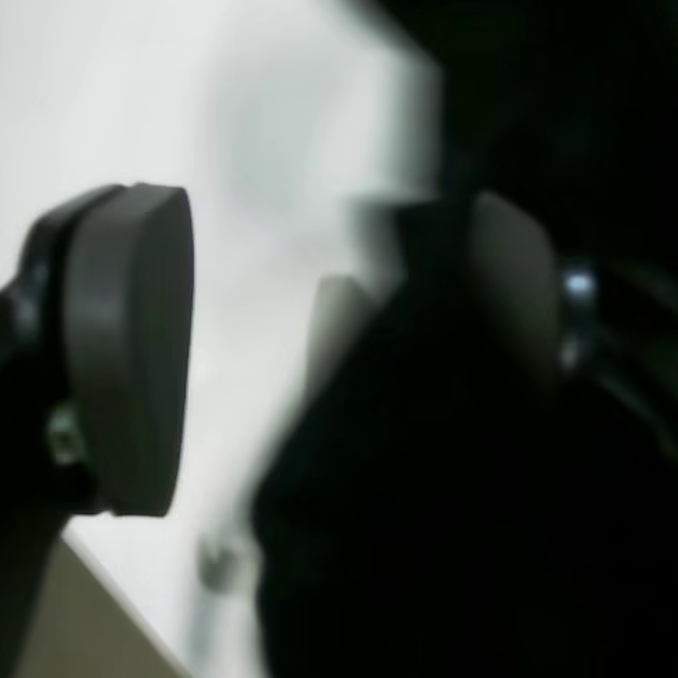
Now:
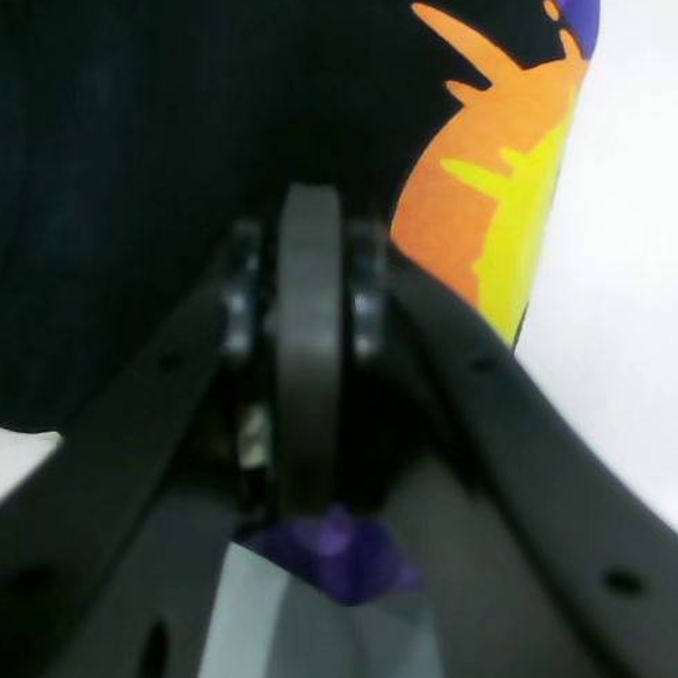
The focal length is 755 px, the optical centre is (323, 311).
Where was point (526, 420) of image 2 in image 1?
on the gripper
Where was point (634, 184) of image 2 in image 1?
out of view
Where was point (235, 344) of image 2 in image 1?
on the gripper
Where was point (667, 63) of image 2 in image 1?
out of view
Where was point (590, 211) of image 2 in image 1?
out of view
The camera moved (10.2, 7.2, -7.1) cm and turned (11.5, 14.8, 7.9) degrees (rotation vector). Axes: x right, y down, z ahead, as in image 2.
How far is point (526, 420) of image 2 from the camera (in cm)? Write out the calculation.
Match in image 1: it moves with the camera, so can't triangulate
Depth by eye ≈ 7.6 cm
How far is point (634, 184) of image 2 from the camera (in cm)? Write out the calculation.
Match in image 1: out of view, so can't triangulate
Depth by eye ≈ 18.3 cm
